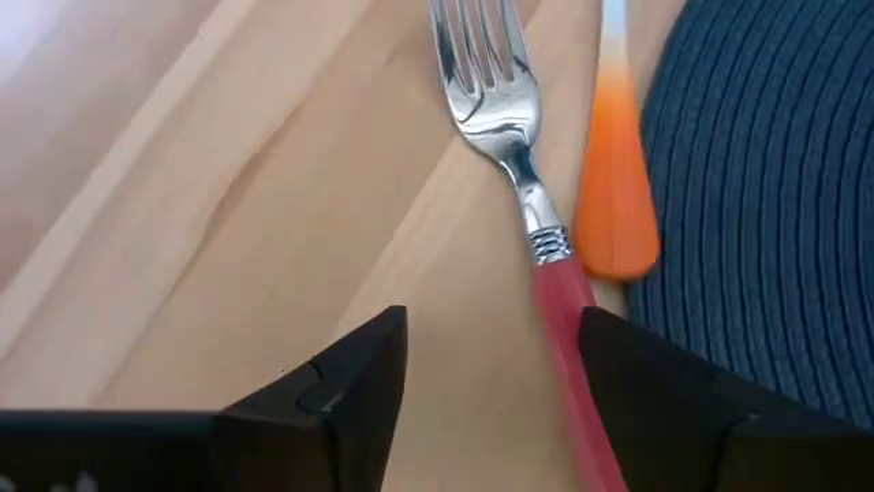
The fork located at <496, 101> lies ahead of the gripper tips, along the gripper axis, by 50 mm.
Along the gripper's pointing direction, the red handle lies ahead of the fingertips by 16 mm.
The left/right displacement of the fork located at <496, 101> relative to the tool tip is 7 mm right.
The lateral shift required before the jaws line up with the red handle is 24 mm right.
